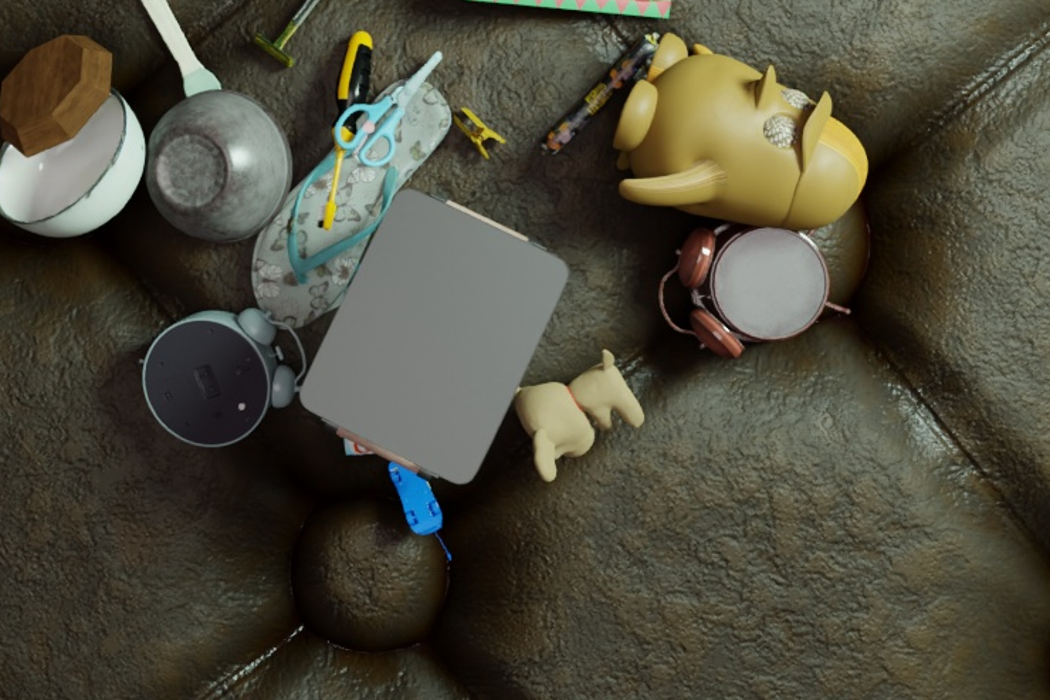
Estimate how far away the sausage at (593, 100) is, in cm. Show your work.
Opposite edges: (659, 35), (547, 151)
Actual size parallel to the image plane ≈ 15.0 cm
Size in the image = √((659 − 547)² + (151 − 35)²) = 161 px
Focal length ≈ 1300 px
Distance = focal length × actual size ÷ size in the image = 1300 × 15.0 ÷ 161 = 121.1 cm
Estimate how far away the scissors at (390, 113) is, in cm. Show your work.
Opposite edges: (435, 51), (376, 168)
Actual size parallel to the image plane ≈ 12.0 cm
Size in the image = √((435 − 376)² + (168 − 51)²) = 131 px
Distance = focal length × actual size ÷ size in the image = 1300 × 12.0 ÷ 131 = 119.1 cm
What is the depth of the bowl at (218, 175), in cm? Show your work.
Opposite edges: (218, 88), (218, 242)
Actual size parallel to the image plane ≈ 14.1 cm
Size in the image = 242 − 88 = 154 px
Distance = focal length × actual size ÷ size in the image = 1300 × 14.1 ÷ 154 = 119.0 cm
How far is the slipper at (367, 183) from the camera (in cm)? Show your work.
Opposite edges: (441, 55), (263, 311)
Actual size parallel to the image plane ≈ 28.9 cm
Size in the image = √((441 − 263)² + (311 − 55)²) = 312 px
Distance = focal length × actual size ÷ size in the image = 1300 × 28.9 ÷ 312 = 120.4 cm
